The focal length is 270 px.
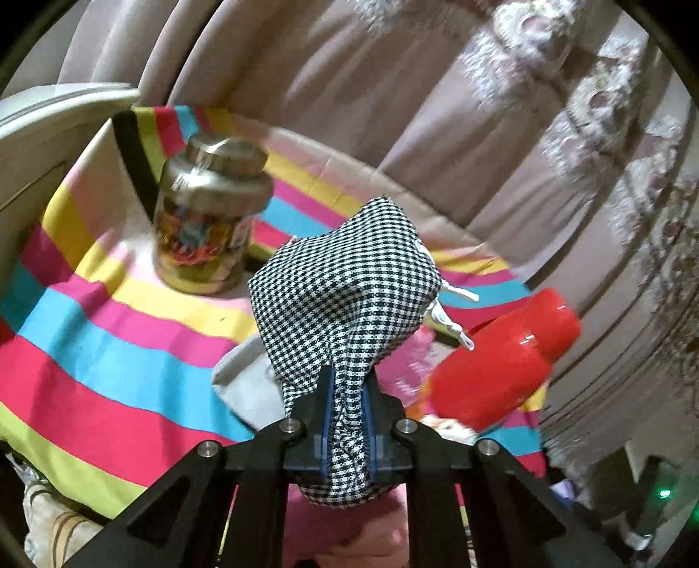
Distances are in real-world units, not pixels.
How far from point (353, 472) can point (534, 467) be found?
51.4 centimetres

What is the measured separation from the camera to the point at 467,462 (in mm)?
62

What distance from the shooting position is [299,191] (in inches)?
20.72

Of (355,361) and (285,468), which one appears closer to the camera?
(285,468)

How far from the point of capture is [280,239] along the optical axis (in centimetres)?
47.3

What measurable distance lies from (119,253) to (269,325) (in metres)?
0.27

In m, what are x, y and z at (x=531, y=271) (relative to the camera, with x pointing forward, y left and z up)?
(0.613, -0.521, 0.080)

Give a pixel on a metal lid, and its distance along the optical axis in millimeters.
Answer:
(227, 157), 212 millimeters

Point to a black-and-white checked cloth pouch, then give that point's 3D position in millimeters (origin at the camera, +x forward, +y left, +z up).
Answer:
(349, 289), at (113, -2, 5)

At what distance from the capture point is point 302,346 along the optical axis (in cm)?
12.5

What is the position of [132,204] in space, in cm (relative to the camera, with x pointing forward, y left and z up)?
(24.9, 27.1, 12.3)

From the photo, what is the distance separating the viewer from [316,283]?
121 millimetres

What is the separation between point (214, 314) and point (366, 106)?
468mm

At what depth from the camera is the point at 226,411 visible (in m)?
0.21

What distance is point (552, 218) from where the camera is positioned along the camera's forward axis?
0.52 metres

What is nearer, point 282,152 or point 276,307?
point 276,307

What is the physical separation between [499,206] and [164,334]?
29.04 inches

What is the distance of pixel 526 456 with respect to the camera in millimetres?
357

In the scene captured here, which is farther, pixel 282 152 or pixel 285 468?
pixel 282 152
